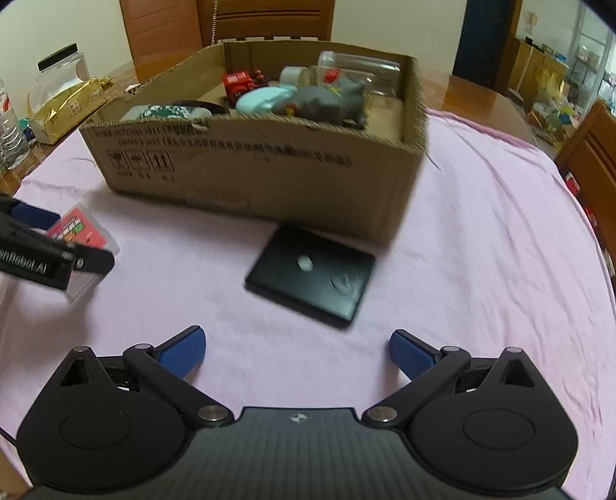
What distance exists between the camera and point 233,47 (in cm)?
29.4

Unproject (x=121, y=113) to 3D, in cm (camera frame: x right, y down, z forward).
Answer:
(-15.9, -13.6, 19.6)

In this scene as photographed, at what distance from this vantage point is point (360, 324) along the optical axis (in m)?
0.157

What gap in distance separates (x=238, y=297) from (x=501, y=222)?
8.52 inches

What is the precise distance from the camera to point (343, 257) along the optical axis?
172 mm

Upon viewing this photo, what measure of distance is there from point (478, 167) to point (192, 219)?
0.273 meters

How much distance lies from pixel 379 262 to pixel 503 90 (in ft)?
12.756

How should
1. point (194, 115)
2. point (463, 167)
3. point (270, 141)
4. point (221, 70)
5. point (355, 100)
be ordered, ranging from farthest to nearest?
point (221, 70) > point (463, 167) > point (355, 100) > point (194, 115) > point (270, 141)

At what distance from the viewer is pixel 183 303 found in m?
0.164

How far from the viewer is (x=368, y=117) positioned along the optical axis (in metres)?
0.255

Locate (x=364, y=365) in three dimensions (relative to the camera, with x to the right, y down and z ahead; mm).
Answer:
(35, 54, 144)

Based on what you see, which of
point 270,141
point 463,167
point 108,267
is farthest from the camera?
point 463,167

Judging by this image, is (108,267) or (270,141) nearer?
(270,141)

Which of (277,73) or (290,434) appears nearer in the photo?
(290,434)

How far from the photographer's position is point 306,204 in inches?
6.73

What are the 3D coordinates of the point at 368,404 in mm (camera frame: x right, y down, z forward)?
(36, 72, 132)

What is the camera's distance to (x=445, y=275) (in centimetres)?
17.2

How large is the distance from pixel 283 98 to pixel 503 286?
240mm

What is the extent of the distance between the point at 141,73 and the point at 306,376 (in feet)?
2.171

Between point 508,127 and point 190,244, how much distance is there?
460 millimetres

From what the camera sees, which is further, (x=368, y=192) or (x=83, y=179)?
(x=83, y=179)

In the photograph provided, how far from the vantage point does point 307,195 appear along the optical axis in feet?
0.539

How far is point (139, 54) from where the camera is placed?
114.0 centimetres
